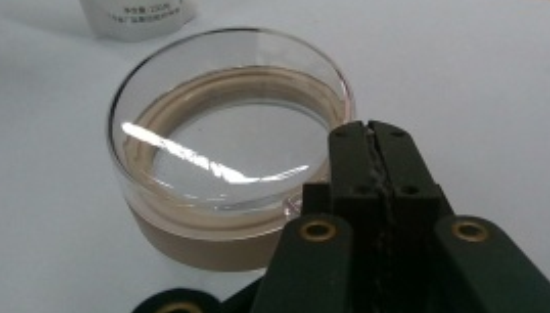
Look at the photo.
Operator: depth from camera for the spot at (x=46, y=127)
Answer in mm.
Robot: Around 314 millimeters.
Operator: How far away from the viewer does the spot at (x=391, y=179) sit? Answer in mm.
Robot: Around 85 millimeters.
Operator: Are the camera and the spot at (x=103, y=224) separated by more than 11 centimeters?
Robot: Yes.
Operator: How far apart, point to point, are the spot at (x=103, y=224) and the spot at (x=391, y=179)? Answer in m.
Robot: Around 0.205 meters.
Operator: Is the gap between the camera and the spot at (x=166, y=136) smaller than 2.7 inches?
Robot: No.
